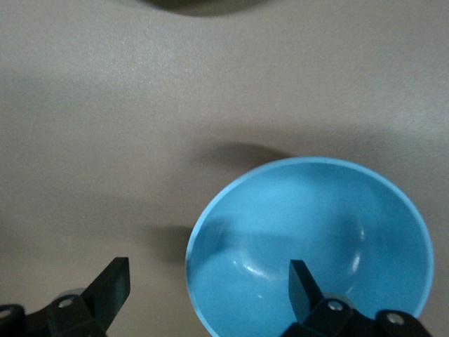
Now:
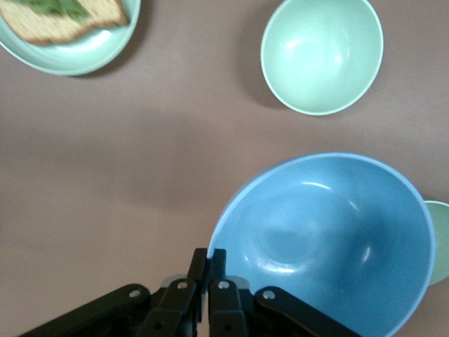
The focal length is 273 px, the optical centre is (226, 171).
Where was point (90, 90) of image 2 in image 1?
[226, 41]
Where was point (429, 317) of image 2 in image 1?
out of view
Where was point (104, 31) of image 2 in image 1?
out of view
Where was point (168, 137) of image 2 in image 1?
[380, 135]
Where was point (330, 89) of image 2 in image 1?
out of view
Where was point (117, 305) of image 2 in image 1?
on the gripper
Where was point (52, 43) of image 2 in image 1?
out of view
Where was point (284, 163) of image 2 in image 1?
moved
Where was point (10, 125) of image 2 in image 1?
[61, 122]
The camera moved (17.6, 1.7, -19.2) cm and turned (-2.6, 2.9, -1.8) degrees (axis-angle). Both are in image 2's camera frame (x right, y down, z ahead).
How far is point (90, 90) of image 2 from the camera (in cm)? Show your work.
In image 1: (226, 41)
Lens distortion: small
With the camera's turn undone = (226, 41) rotated by (2.6, -2.9, 1.8) degrees = (216, 25)
Shift in x = 216 − 90 = 126 px
Pixels from centre = 216 − 226 = -10 px
Depth = (focal length × move right − pixels from centre × move ahead) ÷ shift = (273 × 17.6 − (-10) × (-19.2)) ÷ 126 = (4804.8 − 192) ÷ 126 = 4612.8 ÷ 126 = 36.6 cm
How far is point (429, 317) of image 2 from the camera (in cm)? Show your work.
In image 1: out of view, so can't triangulate
Depth ≈ 45.6 cm
